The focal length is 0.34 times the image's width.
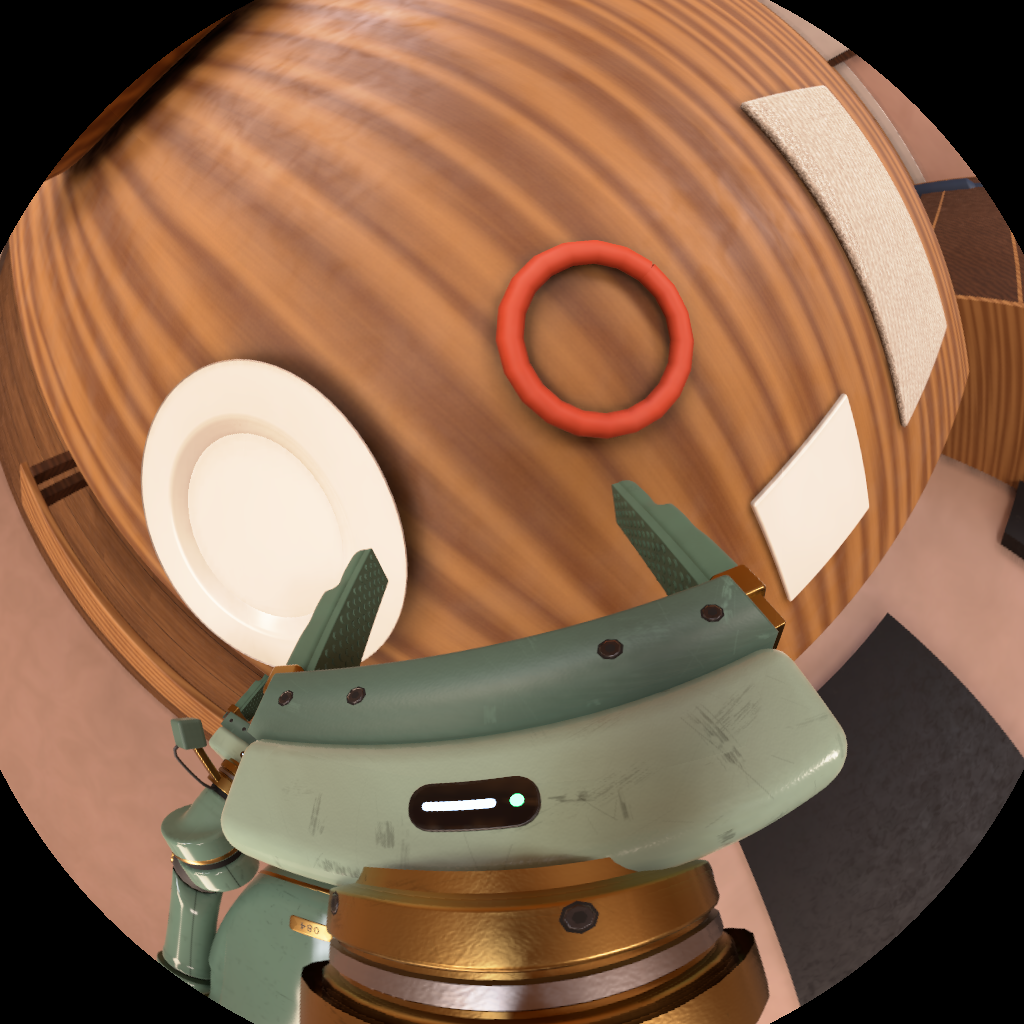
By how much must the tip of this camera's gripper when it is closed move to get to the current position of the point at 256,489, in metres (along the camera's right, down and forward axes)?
(-0.176, -0.027, 0.049)

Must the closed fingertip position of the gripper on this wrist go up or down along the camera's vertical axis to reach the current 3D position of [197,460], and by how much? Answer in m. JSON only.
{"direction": "up", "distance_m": 0.050}

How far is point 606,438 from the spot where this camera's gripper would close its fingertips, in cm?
10.1

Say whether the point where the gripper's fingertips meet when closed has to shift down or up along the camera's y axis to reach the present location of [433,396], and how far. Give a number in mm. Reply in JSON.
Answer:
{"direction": "up", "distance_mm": 80}

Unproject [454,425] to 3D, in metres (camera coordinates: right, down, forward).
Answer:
(-0.035, -0.053, 0.203)

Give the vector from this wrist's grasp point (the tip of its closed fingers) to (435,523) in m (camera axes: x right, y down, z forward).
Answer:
(-0.043, -0.003, 0.074)

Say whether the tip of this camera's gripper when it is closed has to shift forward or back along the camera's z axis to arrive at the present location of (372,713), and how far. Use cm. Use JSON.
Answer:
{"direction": "back", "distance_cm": 9.9}

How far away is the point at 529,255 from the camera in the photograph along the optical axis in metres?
0.166

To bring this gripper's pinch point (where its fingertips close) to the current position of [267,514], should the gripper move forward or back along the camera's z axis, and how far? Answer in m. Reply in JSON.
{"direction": "forward", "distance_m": 0.057}

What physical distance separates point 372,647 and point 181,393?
24.1cm

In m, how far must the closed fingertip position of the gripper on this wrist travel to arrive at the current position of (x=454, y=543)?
0.087

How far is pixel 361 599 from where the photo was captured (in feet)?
0.413

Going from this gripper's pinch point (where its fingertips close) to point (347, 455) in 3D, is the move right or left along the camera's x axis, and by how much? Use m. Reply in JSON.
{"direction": "left", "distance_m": 0.088}

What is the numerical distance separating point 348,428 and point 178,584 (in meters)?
0.246

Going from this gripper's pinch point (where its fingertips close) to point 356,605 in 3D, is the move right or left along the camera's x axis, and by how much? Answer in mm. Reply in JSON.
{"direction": "left", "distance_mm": 52}

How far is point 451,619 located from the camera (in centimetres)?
25.8

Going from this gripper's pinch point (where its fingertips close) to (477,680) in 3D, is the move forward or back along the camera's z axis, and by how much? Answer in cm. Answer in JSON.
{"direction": "back", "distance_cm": 9.5}

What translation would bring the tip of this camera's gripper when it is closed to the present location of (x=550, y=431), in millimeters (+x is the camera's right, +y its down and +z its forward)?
(32, -60, 57)

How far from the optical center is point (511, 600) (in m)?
0.254

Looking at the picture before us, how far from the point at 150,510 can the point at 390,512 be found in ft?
0.787
